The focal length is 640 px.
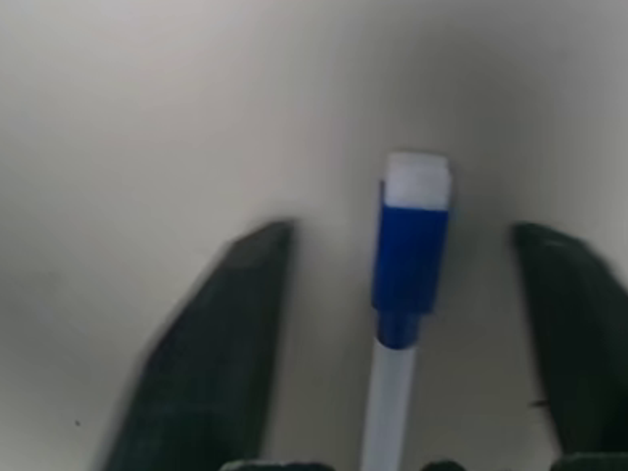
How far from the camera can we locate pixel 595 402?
86 millimetres

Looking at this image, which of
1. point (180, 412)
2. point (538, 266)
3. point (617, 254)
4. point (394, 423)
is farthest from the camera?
point (394, 423)

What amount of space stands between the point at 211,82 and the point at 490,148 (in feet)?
0.177

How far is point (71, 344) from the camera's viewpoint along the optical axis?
0.506 feet

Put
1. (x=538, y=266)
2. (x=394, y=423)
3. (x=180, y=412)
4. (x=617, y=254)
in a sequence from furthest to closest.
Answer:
(x=394, y=423) → (x=617, y=254) → (x=538, y=266) → (x=180, y=412)

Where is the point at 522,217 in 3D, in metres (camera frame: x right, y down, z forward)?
(0.042, -0.004, 0.125)

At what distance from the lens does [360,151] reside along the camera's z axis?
0.397 feet

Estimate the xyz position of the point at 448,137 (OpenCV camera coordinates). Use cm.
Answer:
(2.6, -1.9, 11.8)

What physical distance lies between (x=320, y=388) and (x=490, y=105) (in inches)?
3.10

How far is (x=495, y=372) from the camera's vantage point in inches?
5.79

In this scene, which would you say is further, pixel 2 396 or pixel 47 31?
pixel 2 396

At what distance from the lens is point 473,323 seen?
140 millimetres

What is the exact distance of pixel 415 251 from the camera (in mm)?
121

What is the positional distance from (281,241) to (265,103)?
26 millimetres

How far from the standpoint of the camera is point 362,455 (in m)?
0.164

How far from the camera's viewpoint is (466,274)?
134 mm

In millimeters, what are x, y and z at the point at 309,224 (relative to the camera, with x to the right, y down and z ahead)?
(-1, -2, 131)

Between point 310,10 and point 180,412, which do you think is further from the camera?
point 310,10

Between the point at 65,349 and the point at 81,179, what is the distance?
0.156 ft

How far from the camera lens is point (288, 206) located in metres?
0.129

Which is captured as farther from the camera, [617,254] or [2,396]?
[2,396]

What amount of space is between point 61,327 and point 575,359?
11.4cm
